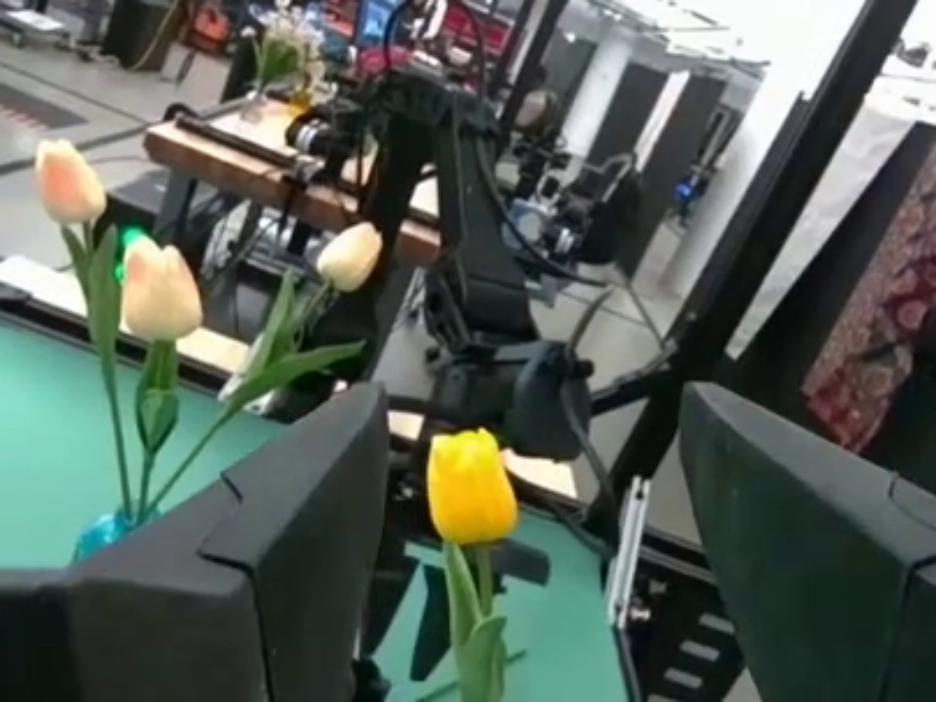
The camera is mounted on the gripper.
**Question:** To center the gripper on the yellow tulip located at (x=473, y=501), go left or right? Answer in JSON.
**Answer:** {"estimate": "left"}

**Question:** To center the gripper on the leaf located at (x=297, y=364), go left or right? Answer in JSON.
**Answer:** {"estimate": "left"}

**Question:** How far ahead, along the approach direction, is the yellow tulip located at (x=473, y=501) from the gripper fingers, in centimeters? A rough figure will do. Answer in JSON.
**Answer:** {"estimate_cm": 16}

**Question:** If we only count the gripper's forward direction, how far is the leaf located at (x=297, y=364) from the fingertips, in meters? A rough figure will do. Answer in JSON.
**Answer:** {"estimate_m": 0.35}

